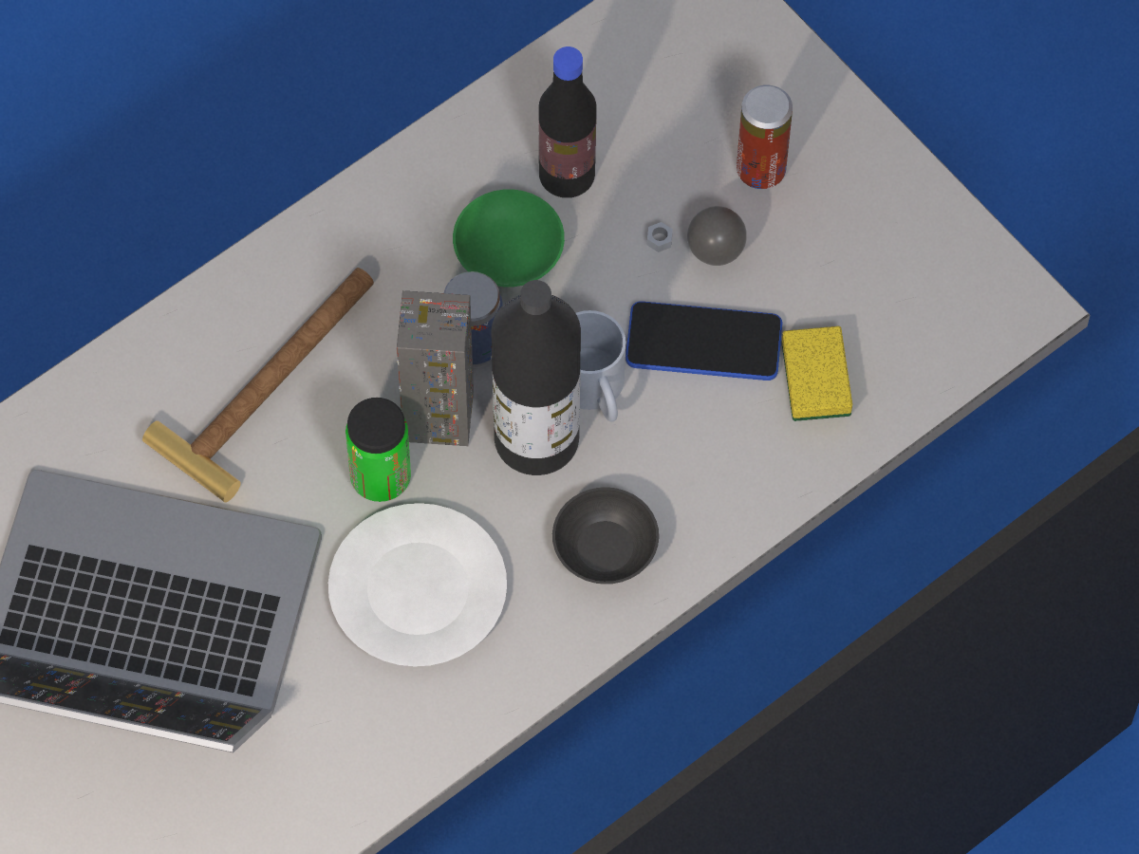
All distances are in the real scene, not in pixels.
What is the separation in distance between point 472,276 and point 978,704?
0.712 m

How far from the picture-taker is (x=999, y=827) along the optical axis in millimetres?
4728

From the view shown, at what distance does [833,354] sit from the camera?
4.119m

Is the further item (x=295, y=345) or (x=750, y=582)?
(x=750, y=582)

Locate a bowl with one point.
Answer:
[509,236]

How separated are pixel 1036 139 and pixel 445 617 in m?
1.471

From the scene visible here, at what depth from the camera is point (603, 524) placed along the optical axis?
4.054 metres

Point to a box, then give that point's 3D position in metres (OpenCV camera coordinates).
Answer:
[436,366], at (-0.132, -0.060, 3.941)

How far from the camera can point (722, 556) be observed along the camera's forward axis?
4.043m

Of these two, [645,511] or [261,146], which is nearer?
[645,511]

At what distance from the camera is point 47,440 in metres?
4.098

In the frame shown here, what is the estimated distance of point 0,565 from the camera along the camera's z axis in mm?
4023

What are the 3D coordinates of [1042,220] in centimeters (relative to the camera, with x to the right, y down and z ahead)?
(60.7, -26.5, 509.8)

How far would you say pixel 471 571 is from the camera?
13.212ft

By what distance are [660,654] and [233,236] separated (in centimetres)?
79.2

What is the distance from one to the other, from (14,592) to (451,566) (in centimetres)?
44.1

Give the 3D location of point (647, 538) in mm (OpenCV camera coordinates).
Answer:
(79, 113, 4033)

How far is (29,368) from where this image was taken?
4.996 metres

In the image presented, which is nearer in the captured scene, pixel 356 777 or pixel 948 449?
pixel 356 777
